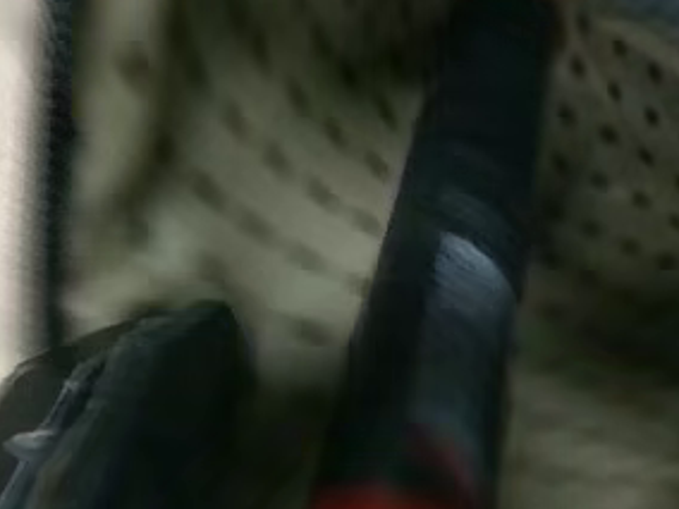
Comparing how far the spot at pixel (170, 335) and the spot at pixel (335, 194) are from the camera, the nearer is the spot at pixel (170, 335).
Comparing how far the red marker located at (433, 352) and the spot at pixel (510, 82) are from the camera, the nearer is the red marker located at (433, 352).
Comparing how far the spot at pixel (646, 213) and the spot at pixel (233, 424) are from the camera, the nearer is the spot at pixel (233, 424).
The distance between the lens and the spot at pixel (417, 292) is 9.7 centimeters.
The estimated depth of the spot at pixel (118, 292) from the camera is 10.2 centimeters.
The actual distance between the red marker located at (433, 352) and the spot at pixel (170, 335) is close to 2.4 centimeters.
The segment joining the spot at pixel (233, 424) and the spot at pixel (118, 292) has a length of 1.9 centimeters.
